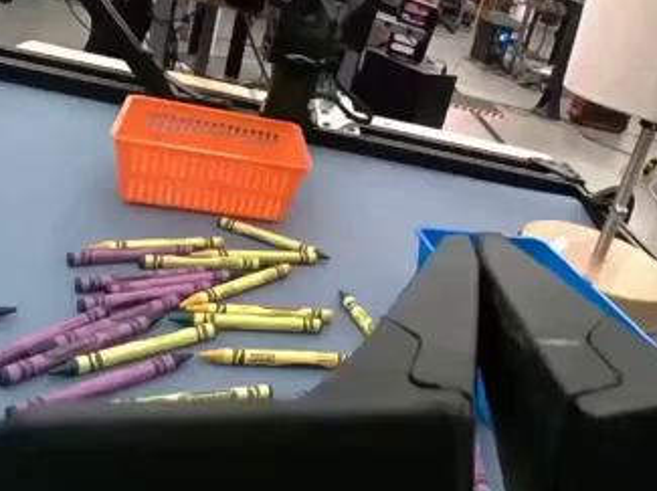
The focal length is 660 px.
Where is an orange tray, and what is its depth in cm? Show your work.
Position in the image: (209, 160)
Edges: (115, 146), (302, 177)
Span in the image = √((302 - 115)² + (177 - 146)²) = 190 px
Physical span ≈ 14.5 cm
Distance from the camera = focal length · physical span / span in the image = 660 · 14.5 / 190 = 50.4 cm
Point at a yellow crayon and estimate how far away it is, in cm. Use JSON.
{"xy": [231, 356], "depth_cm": 35.2}
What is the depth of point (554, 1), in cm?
390.7
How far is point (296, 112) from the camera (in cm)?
75.4
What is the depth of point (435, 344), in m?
0.069
